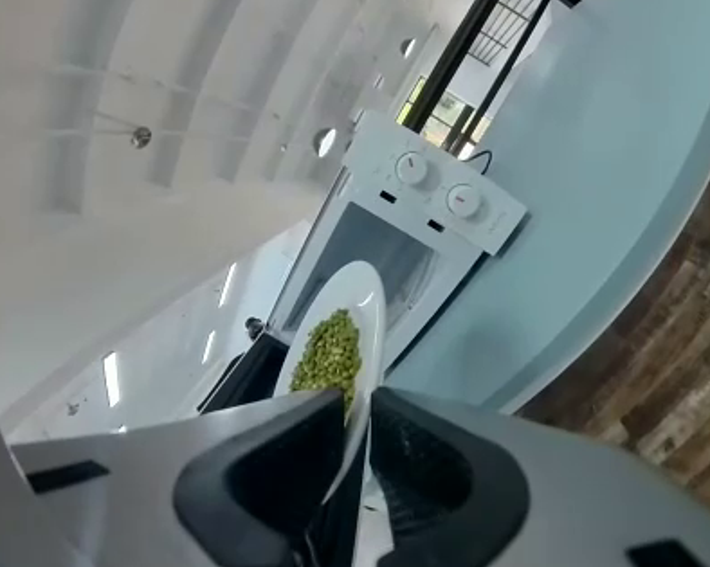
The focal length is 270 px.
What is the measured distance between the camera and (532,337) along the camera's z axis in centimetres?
23.3

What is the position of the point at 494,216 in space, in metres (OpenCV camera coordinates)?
(0.182, -0.084, 0.322)

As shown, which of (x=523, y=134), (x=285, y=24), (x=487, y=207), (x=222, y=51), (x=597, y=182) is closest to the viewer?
(x=597, y=182)

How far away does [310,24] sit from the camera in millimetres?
3125

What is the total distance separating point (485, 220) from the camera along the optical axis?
1.071 feet

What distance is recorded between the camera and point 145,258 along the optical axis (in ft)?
7.615

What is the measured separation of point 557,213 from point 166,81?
3.644 meters

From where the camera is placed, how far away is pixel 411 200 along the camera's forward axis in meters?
0.333

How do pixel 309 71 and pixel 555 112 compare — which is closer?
pixel 555 112

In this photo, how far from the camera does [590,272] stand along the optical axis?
0.194 meters

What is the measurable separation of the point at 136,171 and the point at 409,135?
3625 millimetres

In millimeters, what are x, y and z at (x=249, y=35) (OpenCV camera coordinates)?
(-1420, -3251, 2581)

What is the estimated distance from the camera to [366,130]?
0.299 metres

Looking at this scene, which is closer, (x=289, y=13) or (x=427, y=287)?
(x=427, y=287)

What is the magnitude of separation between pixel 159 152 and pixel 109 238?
4.266 ft

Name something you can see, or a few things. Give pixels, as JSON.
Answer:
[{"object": "plate", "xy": [359, 312]}]

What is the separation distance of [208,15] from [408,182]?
12.087ft

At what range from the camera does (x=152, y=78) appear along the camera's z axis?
195.4 centimetres
